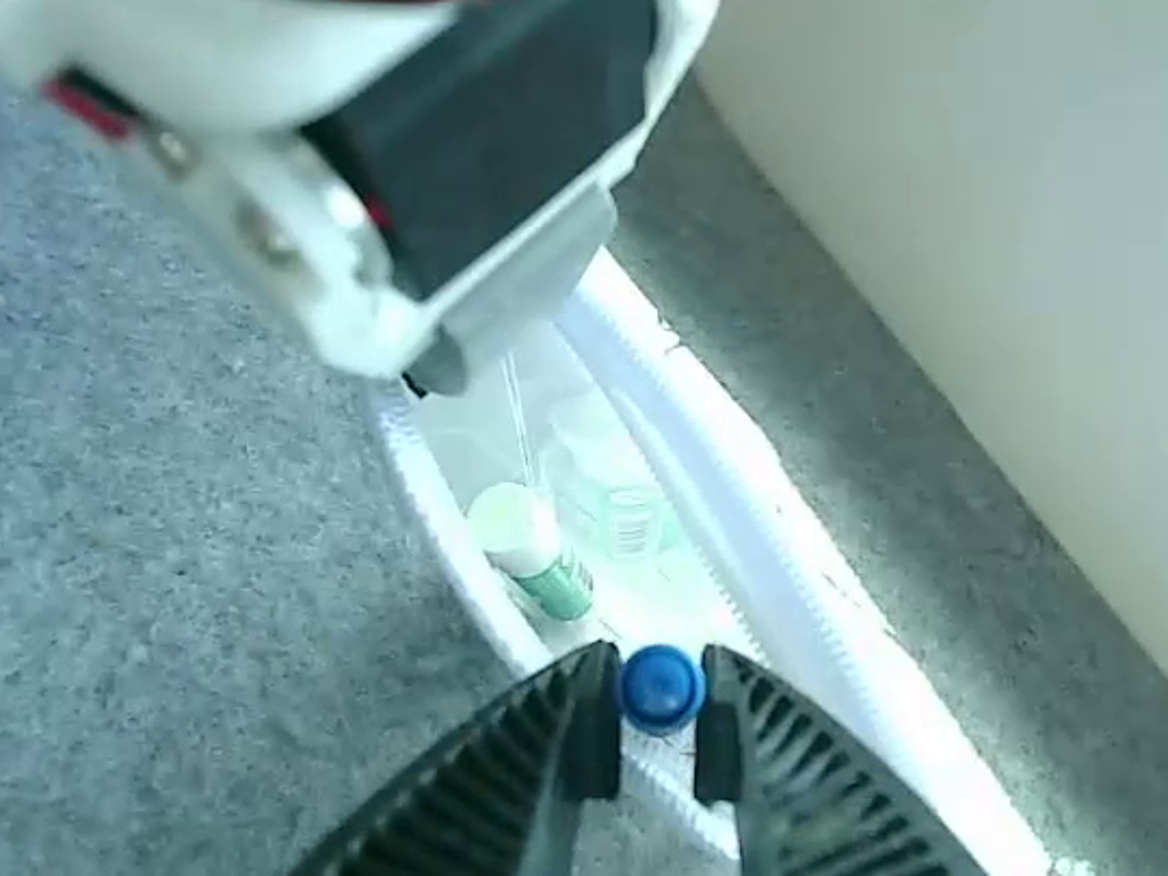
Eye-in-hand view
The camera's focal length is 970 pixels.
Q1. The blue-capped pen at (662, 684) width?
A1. Around 1.1 cm, I'd say.

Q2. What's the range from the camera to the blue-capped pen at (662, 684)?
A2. About 12.7 cm from the camera.

